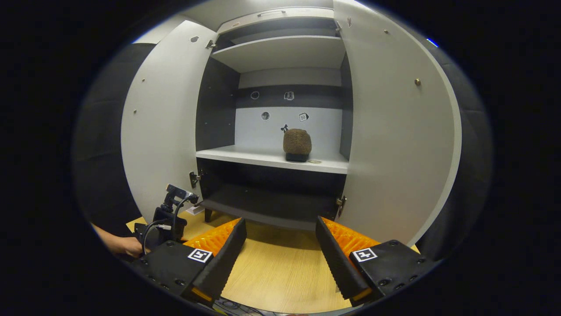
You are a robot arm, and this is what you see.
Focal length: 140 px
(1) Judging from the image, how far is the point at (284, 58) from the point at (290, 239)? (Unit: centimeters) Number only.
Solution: 77.4
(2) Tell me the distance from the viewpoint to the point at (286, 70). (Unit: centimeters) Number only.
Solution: 51.2
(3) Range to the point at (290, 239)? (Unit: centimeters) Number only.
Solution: 41.6
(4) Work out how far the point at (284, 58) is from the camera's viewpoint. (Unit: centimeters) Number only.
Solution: 42.0
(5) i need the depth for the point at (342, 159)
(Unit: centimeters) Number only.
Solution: 40.7
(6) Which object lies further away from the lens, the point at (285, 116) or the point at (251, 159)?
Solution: point at (285, 116)
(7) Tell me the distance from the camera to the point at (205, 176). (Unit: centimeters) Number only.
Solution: 45.8
